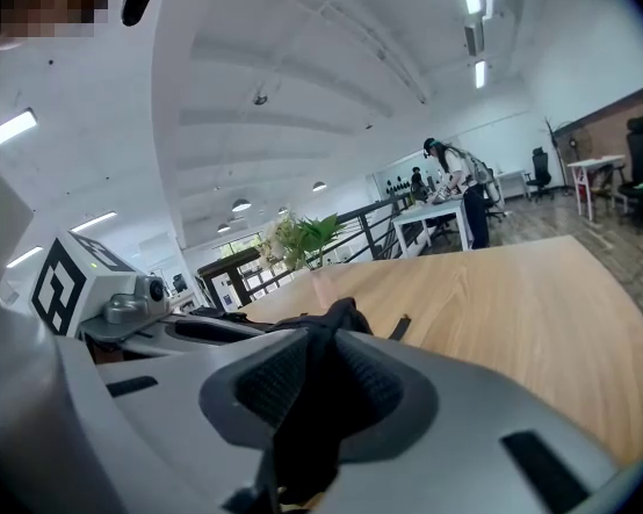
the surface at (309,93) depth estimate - 2732 millimeters
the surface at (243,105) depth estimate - 2463 millimeters
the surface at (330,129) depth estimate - 4431 millimeters
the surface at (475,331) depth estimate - 228 millimeters
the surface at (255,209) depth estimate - 5851 millimeters
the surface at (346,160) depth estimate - 5736 millimeters
